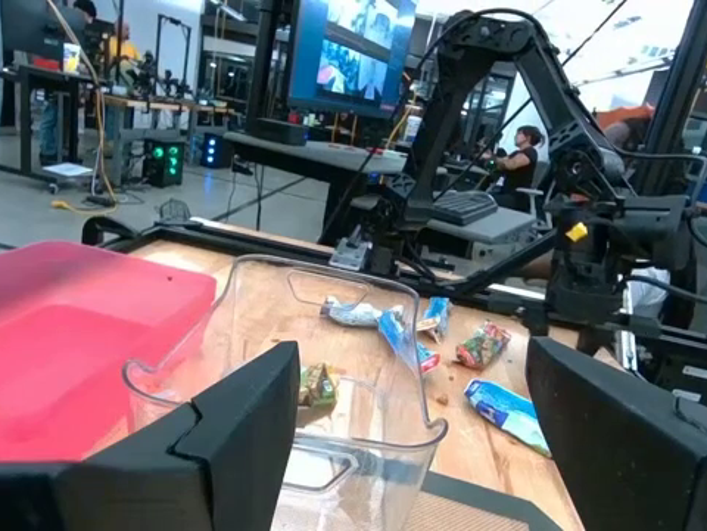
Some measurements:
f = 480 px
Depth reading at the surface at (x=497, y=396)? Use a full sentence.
The distance between the lens and the surface at (x=497, y=396) is 18.0 in.
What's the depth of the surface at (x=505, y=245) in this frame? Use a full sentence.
The camera sees the surface at (x=505, y=245) at a depth of 44.0 in.
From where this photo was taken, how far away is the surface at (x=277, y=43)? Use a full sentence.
In this image, the depth of the surface at (x=277, y=43) is roughly 48.9 in.
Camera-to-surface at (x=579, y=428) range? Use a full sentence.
From where the picture was taken, the surface at (x=579, y=428) is about 3.2 in away.
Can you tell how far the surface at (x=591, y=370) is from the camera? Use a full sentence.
Along the camera's viewing axis, the surface at (x=591, y=370) is 3.3 in out.
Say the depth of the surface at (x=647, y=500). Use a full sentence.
Measured from the camera, the surface at (x=647, y=500) is 2.6 in away.
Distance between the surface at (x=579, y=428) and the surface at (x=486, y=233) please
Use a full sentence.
The distance separating the surface at (x=579, y=428) and the surface at (x=486, y=233) is roughly 39.5 in.
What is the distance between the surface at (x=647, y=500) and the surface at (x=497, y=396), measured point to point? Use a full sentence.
Between the surface at (x=647, y=500) and the surface at (x=497, y=396), the distance is 16.3 in.
